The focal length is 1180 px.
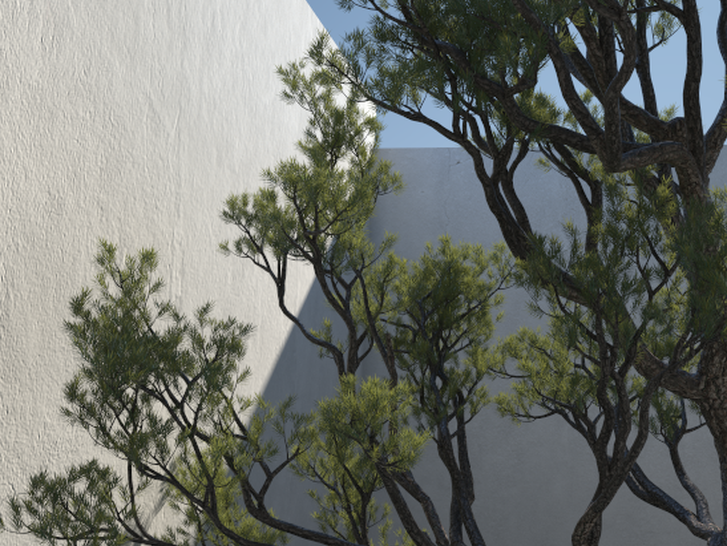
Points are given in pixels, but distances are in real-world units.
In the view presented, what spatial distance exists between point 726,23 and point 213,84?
1852 millimetres

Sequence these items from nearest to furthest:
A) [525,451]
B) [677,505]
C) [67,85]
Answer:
[67,85], [677,505], [525,451]

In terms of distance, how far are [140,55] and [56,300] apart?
2.86ft

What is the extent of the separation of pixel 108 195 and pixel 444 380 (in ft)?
3.97

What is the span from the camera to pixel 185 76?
3811mm

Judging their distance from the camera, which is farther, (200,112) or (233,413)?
(200,112)

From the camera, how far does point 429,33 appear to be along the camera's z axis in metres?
2.71

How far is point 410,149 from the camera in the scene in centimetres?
650

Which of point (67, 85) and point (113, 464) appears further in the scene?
point (113, 464)

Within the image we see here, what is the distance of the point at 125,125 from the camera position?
337 cm

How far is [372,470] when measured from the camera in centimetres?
337

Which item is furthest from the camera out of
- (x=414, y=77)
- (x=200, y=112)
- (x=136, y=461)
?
(x=200, y=112)

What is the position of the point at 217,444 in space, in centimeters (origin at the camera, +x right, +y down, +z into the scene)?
(-31, 37, 248)

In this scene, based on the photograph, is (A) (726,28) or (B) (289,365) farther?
(B) (289,365)

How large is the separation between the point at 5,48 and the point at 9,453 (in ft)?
3.05

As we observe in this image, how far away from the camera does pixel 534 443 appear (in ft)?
20.0

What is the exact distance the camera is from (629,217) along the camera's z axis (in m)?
2.75

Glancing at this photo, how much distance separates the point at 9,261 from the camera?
2.73 meters

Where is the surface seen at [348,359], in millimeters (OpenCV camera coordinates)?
(-36, 212, 2871)

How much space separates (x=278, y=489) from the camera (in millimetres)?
4845

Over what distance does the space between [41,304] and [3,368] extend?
235 mm

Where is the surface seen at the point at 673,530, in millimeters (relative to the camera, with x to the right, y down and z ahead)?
(1568, 1302, 5872)

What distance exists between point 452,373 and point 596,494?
95 centimetres
